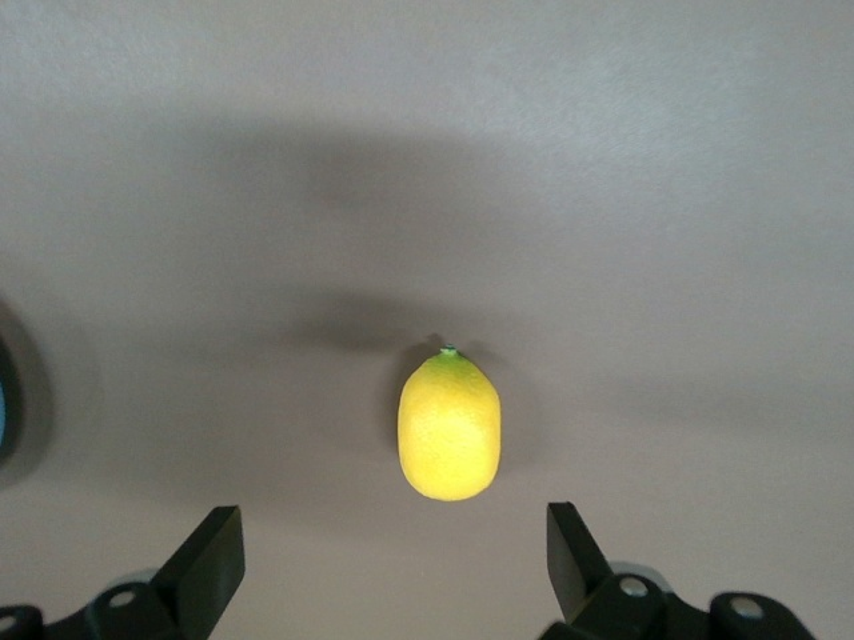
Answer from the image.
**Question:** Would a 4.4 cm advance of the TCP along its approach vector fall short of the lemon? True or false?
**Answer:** true

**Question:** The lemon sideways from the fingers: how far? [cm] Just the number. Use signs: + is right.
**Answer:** 2.2

